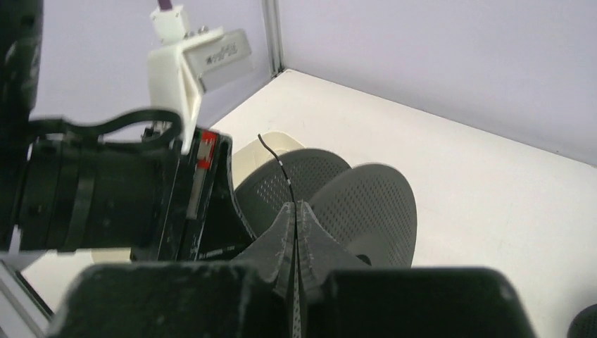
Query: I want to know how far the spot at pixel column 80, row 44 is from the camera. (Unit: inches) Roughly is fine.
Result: Looks like 18 inches.
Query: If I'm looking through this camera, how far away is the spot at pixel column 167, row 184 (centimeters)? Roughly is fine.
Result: It's roughly 16 centimeters from the lens.
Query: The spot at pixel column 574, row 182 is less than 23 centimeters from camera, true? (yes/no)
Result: no
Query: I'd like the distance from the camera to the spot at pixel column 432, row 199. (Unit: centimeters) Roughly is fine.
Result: Maybe 52 centimeters.
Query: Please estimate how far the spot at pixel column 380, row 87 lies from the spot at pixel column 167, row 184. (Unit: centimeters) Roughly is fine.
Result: Roughly 66 centimeters.
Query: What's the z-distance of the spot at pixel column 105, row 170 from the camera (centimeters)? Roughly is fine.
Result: The depth is 15 centimeters.
